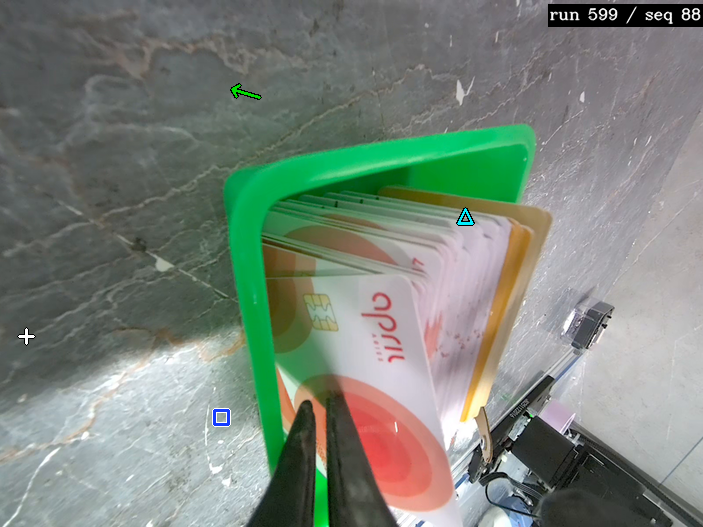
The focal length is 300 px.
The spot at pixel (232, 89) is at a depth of 7 centimetres.
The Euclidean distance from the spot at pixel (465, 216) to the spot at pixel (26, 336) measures 12 centimetres.
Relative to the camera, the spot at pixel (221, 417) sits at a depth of 11 centimetres.
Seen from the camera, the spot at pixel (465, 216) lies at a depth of 8 centimetres.
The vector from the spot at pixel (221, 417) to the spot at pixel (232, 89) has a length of 11 centimetres.
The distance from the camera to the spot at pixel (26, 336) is 6 centimetres.
